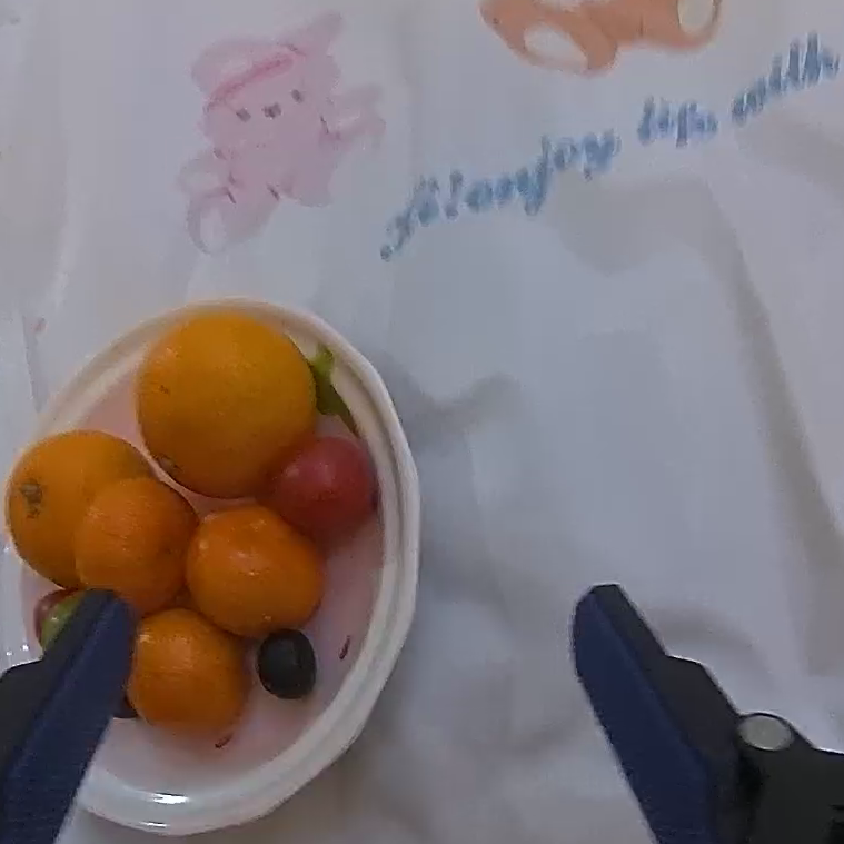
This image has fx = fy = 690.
Scanning this image right to left, as in Arabic, would you reach the oranges at (226, 400) before or after the centre?
A) after
B) before
A) after
To move the oranges at (226, 400) off the picture by the shortest route, should it be slid left or right?
A) left
B) right
A) left
